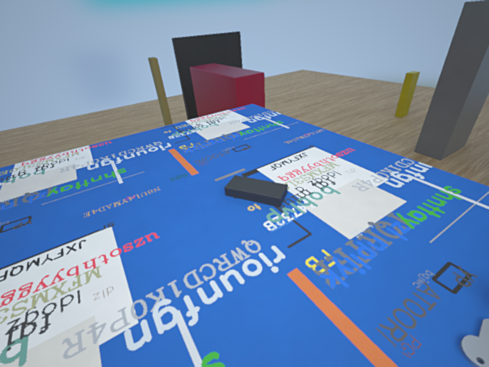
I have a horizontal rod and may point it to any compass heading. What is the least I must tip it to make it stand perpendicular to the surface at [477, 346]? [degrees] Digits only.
90
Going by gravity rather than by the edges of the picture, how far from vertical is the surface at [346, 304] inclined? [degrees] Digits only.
90
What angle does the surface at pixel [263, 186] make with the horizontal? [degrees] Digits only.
0
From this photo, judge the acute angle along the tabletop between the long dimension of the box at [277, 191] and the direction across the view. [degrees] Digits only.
24
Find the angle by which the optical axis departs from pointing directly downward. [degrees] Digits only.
57
